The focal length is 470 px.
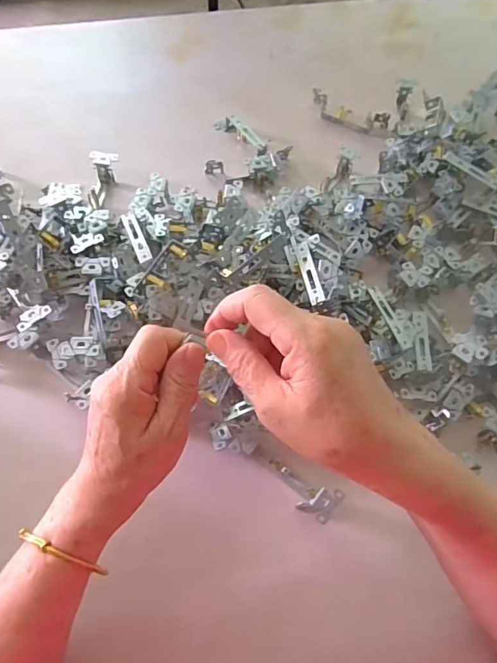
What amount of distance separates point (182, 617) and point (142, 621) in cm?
3.3

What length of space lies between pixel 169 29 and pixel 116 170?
30.6 centimetres

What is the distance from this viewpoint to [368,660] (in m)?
0.369

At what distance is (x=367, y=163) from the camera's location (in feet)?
2.001

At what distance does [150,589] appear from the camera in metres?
0.391

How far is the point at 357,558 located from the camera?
0.394m

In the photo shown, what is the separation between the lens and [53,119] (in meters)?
0.637

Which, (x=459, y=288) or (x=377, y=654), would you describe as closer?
(x=377, y=654)

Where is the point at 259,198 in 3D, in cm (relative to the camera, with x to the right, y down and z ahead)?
(1.4, -15.7, 57.8)

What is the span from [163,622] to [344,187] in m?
0.506

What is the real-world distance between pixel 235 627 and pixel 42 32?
810mm

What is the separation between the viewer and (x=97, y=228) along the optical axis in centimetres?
50.1

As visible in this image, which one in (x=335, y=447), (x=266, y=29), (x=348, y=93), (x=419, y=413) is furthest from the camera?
(x=266, y=29)

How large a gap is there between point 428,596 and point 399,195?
1.394 ft

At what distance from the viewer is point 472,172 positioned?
0.551 meters

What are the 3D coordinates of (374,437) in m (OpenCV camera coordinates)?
(0.070, 0.059, 0.255)

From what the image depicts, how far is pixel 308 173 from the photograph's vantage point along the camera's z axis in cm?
60.0

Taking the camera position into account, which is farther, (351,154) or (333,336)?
(351,154)

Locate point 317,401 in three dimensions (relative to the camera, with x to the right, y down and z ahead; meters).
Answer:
(0.038, 0.039, 0.256)

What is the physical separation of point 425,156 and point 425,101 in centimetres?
11.3

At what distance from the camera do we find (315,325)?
0.867 feet

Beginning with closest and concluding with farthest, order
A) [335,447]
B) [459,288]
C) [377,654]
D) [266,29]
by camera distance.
[335,447]
[377,654]
[459,288]
[266,29]
